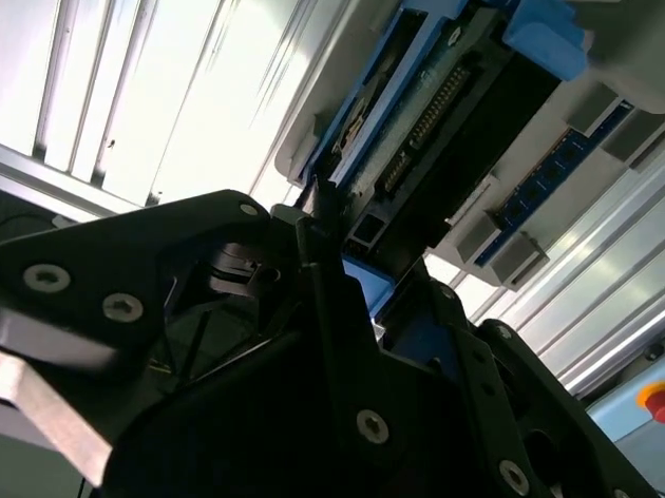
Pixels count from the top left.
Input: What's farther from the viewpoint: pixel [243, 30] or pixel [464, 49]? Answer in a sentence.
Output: I think pixel [243, 30].
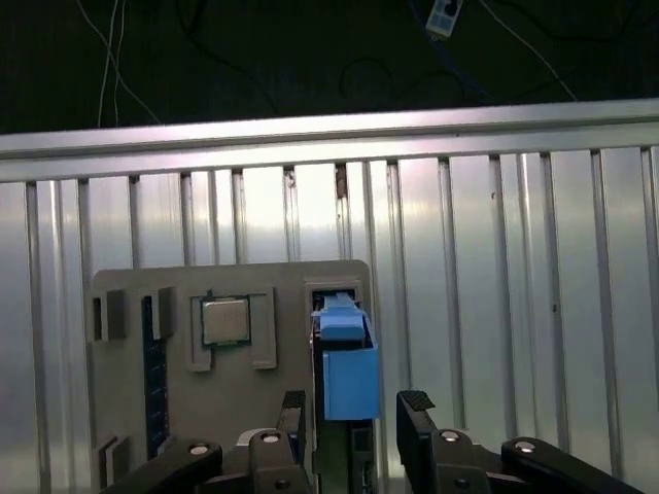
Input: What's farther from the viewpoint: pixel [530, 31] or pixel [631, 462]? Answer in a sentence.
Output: I think pixel [530, 31].
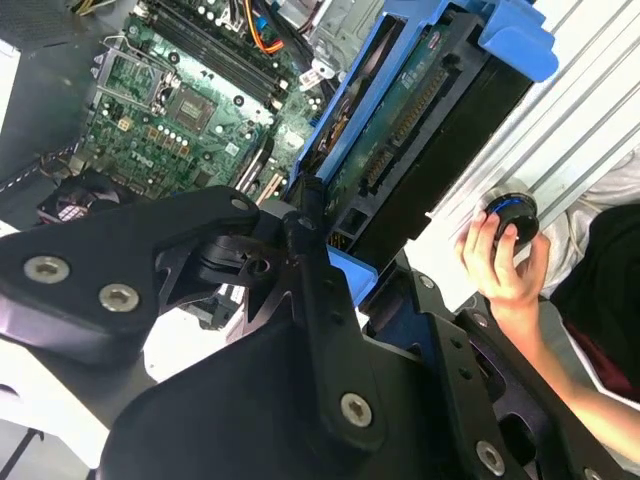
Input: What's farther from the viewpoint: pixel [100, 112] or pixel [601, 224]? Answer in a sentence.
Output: I think pixel [601, 224].
